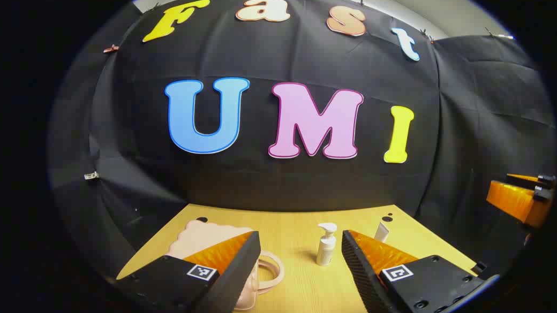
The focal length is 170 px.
Of the white pump bottle seen at (326, 245) and the spot at pixel (264, 94), the one in front from the camera's view is the white pump bottle seen at (326, 245).
From the camera's viewpoint, the farther of the small white tube seen at (382, 231) and the spot at pixel (268, 103) is the spot at pixel (268, 103).
Relative to the camera, the spot at pixel (192, 72) sits at a depth of 54.0 centimeters.
From the small white tube seen at (382, 231) to the spot at pixel (167, 104) it is 90.0 centimeters.
From the white pump bottle seen at (326, 245) to the spot at pixel (264, 94) it is 57.6 centimeters.
Measured from the camera, the spot at pixel (167, 104) is 56.5 centimeters away.
The spot at pixel (354, 199) and the spot at pixel (430, 247) sit about 45.0 centimeters from each other.
